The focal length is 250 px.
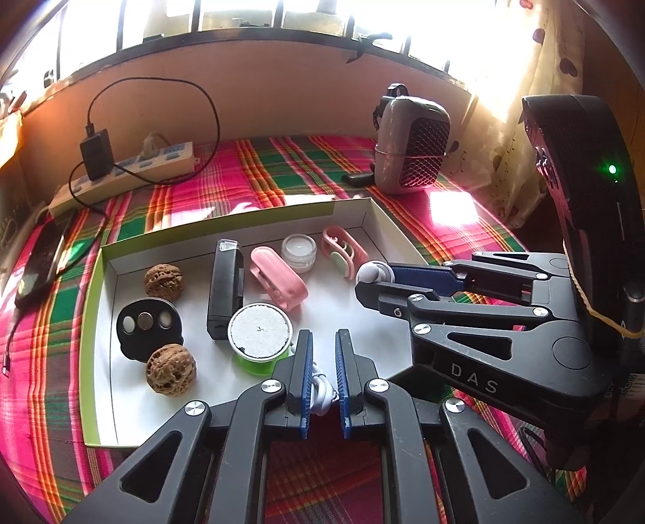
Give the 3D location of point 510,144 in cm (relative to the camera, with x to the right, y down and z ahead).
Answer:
(52.8, -36.4, 47.6)

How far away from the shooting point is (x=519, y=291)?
10.9 cm

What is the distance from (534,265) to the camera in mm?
108

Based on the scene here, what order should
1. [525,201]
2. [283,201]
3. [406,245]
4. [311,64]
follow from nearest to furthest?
[406,245]
[283,201]
[311,64]
[525,201]

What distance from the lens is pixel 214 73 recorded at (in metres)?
0.279

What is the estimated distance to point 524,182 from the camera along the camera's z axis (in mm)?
510

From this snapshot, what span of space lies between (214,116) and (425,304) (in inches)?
17.25

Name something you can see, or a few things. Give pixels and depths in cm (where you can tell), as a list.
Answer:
- pink looped holder (345, 250): 20.1 cm
- power strip (133, 169): 24.4 cm
- white-topped green spool (260, 332): 12.3 cm
- phone (44, 258)
- pink clip (278, 277): 15.8 cm
- white coiled cable (322, 389)

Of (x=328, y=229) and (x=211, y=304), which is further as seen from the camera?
(x=328, y=229)

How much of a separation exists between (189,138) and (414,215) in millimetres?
390

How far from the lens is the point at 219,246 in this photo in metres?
0.161

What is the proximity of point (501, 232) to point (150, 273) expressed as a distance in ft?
1.424

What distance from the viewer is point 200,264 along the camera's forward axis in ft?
0.600

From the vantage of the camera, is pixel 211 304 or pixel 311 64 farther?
pixel 311 64

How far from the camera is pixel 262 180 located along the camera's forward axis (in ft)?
0.956

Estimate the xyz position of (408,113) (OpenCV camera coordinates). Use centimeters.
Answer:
(9.5, -17.9, 22.3)

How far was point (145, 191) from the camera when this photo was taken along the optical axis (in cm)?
24.9

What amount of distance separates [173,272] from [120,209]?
182 mm
